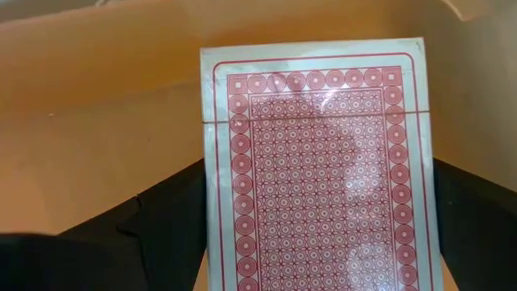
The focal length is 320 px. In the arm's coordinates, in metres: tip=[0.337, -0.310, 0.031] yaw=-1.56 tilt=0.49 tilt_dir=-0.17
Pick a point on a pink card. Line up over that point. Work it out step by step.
Pink card: pixel (322, 222)
Spot straight below the gripper: (316, 169)
Error right in the picture: about -0.001 m
Error up in the picture: about -0.013 m
Picture right, in the arm's axes = (cos(yaw), sin(yaw)) = (cos(-1.56), sin(-1.56)) = (0.011, -1.000)
Picture up, in the arm's axes = (-sin(yaw), cos(yaw)) = (1.000, 0.011)
Move = error right * picture right + error up * picture up = -0.001 * (0.011, -1.000) + (-0.013) * (1.000, 0.011) = (-0.013, 0.001) m
Goal = tip + move = (0.337, -0.310) + (-0.013, 0.001) = (0.324, -0.309) m
Length of the move = sqrt((-0.013)^2 + 0.001^2) = 0.013 m
Lined up to begin with (within 0.02 m)? 0.013 < 0.02, so yes
